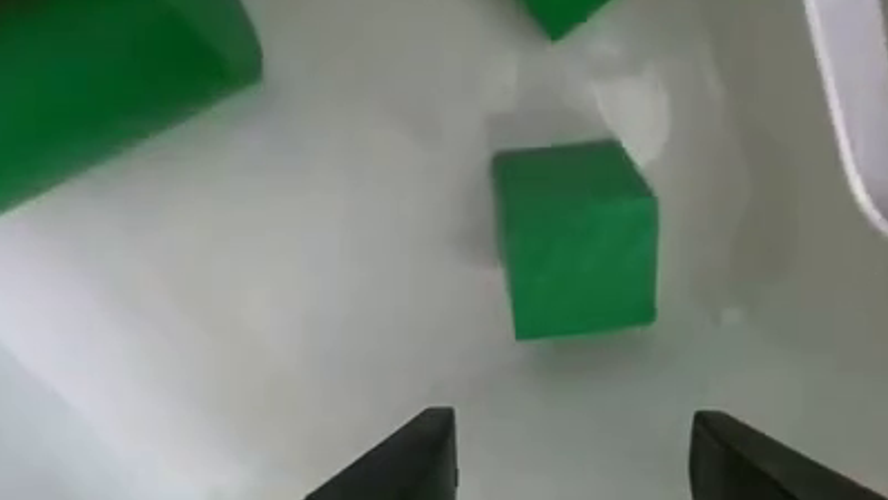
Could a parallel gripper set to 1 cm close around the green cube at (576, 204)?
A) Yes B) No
B
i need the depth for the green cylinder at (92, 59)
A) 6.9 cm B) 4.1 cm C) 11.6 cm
C
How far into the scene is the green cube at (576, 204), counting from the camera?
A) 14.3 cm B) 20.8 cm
A
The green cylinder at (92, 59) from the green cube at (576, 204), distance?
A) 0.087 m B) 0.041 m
A
